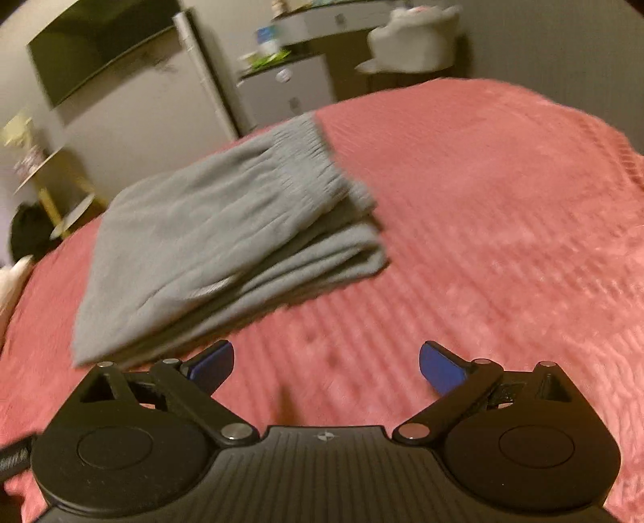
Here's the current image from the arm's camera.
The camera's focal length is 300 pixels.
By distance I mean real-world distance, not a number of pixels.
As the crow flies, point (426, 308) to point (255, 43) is 170.3 centimetres.
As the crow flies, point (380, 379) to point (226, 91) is 155.3 centimetres.
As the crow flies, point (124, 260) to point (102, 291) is 4.2 centimetres.
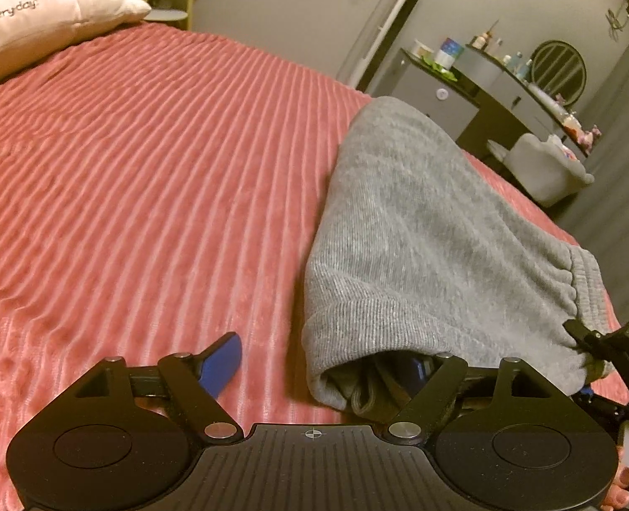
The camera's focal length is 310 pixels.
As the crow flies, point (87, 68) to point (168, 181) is 22.3 centimetres.
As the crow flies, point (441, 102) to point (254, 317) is 138.7 centimetres.
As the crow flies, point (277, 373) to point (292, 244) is 8.5 centimetres.
